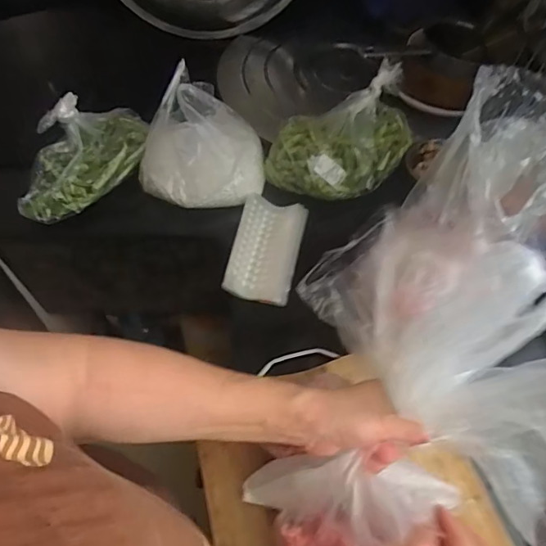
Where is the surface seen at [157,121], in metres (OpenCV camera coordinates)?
(-0.170, -0.223, 0.649)

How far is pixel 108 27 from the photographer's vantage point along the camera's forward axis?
1070 millimetres

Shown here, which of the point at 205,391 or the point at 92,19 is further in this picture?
the point at 92,19

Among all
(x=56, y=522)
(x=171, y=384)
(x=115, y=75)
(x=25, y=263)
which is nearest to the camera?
(x=56, y=522)

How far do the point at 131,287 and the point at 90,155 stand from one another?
309mm

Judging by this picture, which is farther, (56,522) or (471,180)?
(471,180)

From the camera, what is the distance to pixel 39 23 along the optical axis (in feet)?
3.489

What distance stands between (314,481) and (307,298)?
211mm

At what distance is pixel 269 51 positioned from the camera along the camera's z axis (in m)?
0.996

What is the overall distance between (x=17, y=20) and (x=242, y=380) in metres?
1.139

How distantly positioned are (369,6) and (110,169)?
70.4cm

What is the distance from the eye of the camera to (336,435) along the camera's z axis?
40.1 centimetres

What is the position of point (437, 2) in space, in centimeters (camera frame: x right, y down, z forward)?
(35.8, -59.0, 97.7)

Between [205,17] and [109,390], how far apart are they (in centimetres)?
92.3

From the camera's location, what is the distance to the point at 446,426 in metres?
0.395

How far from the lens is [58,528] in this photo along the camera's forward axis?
217mm

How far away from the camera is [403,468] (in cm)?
44.5

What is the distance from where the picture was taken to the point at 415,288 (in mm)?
442

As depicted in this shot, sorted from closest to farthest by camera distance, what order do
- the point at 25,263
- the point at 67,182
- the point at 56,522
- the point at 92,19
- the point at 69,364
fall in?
the point at 56,522
the point at 69,364
the point at 67,182
the point at 25,263
the point at 92,19

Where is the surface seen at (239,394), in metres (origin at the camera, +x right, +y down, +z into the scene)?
(-0.030, 0.105, 0.399)

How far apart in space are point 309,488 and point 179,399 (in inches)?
5.92

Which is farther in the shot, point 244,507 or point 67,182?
point 67,182

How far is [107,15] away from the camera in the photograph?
1052 millimetres
